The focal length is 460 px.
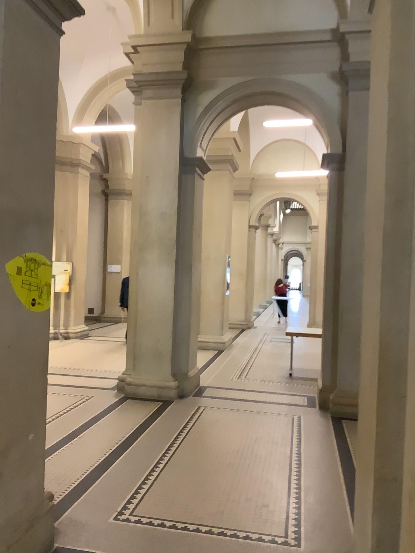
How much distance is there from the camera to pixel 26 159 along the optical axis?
2379 mm

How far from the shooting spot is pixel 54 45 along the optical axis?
8.48 ft

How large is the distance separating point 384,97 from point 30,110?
1738 millimetres

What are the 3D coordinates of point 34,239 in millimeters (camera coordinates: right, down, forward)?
(-909, -162, 2438)

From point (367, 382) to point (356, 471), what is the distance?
53cm

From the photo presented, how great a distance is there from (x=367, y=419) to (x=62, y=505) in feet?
7.66

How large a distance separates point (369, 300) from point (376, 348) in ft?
0.63

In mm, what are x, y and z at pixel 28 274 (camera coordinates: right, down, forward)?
(-925, 20, 2391)

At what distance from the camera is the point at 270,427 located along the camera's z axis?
4.93 meters

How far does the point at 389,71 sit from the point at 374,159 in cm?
35

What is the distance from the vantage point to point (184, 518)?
10.1ft

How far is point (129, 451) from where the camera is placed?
4176mm

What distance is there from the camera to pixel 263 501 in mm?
3363

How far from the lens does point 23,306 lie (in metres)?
2.39

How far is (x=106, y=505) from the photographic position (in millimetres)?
3217

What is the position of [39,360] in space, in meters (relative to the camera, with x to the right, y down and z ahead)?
(-0.93, 0.50, 2.55)

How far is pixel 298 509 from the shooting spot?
327 cm

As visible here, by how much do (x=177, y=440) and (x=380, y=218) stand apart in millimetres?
3345
